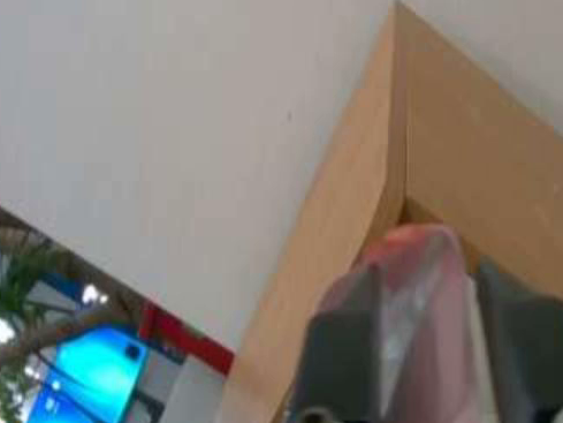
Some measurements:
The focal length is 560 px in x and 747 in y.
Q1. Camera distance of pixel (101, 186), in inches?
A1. 28.8

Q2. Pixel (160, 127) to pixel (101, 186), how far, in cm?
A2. 10.0

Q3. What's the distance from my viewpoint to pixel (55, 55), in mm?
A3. 684

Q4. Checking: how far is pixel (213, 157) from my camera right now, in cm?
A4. 69.3

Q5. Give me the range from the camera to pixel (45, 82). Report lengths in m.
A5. 0.697

